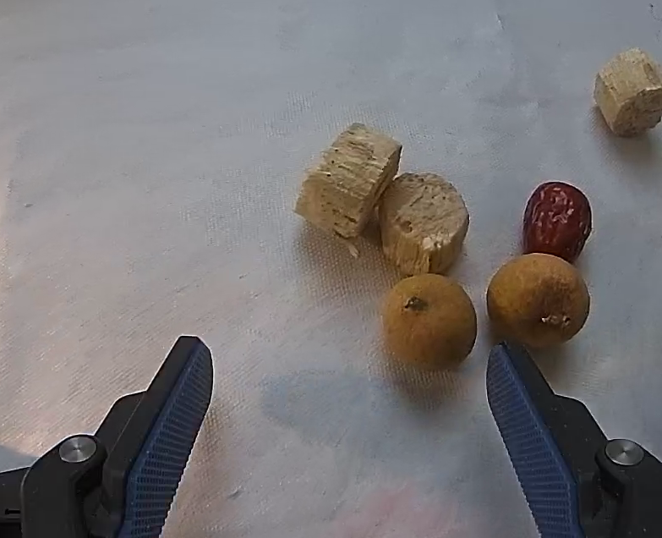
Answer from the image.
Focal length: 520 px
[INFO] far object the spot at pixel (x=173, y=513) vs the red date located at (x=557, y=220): The red date located at (x=557, y=220).
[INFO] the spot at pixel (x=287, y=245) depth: 14.9 centimetres.
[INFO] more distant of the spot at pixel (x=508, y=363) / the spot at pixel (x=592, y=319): The spot at pixel (x=592, y=319).
